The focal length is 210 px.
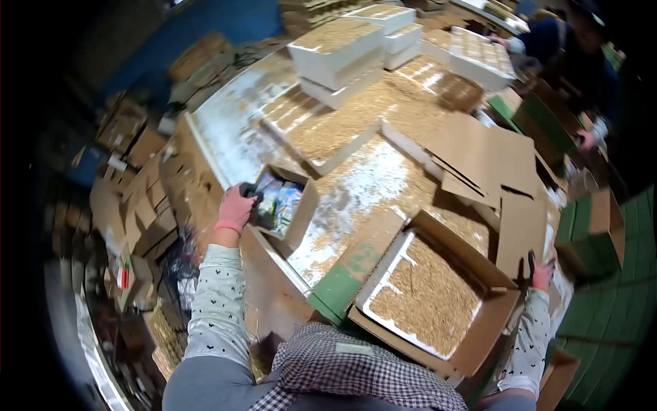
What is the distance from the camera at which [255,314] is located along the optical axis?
1313 mm

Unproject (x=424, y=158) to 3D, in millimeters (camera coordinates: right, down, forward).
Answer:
(218, -153, 579)

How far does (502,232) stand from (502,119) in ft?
1.83

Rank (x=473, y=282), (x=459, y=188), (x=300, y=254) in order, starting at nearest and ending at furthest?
(x=473, y=282) → (x=459, y=188) → (x=300, y=254)

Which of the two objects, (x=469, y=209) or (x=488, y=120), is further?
(x=488, y=120)

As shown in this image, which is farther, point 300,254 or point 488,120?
point 488,120

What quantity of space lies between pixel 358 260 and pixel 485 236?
1.316 ft

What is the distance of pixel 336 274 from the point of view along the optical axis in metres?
0.48

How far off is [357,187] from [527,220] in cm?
53.6

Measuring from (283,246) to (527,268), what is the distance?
0.73 m

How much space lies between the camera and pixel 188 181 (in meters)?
1.63

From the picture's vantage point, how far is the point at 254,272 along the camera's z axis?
1.42 metres

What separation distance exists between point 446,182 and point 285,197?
0.44 meters

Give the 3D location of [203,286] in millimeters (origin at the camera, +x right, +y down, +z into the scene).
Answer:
(-249, 128, 279)

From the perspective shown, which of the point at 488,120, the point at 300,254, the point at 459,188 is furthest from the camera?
the point at 488,120

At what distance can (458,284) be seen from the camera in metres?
0.35

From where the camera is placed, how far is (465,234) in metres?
0.55

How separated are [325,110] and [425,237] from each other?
1.656 feet

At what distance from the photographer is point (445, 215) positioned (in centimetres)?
57.2

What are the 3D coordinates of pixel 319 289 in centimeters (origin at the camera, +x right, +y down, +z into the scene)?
(-7.3, 18.8, 48.2)

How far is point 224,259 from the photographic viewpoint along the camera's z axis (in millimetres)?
317

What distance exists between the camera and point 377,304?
12.79 inches

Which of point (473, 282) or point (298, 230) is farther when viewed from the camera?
point (298, 230)
